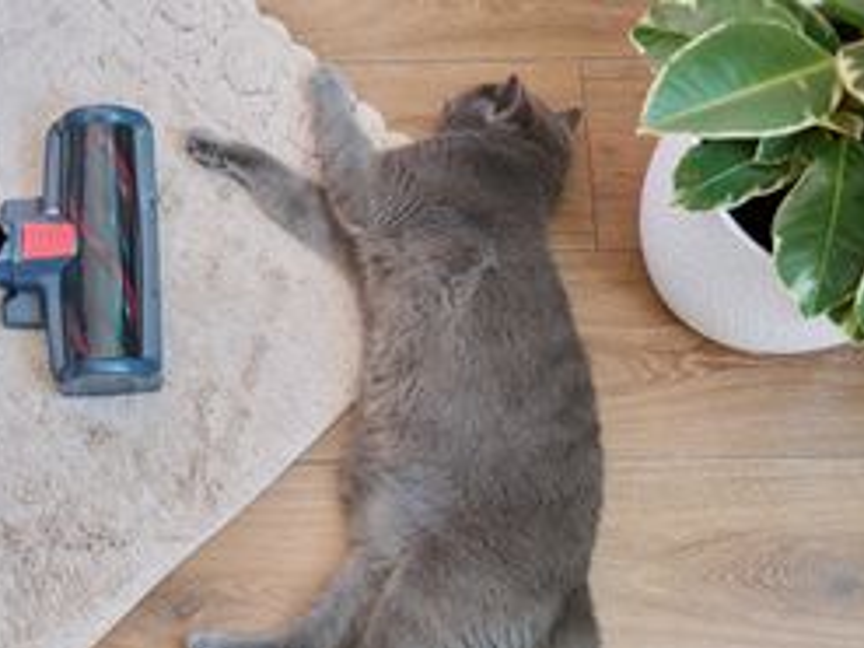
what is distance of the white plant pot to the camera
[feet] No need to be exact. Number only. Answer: 6
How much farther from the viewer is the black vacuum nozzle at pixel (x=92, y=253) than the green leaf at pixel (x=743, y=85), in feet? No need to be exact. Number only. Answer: 1
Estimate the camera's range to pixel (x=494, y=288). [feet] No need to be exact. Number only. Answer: 6
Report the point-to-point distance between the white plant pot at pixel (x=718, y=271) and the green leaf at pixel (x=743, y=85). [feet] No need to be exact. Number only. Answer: 1
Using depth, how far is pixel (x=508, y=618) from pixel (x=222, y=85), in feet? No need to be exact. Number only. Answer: 2
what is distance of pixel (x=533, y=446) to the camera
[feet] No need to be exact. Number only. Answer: 6
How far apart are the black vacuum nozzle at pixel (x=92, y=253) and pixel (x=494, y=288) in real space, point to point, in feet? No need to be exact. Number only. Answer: 1
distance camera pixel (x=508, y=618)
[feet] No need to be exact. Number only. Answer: 6
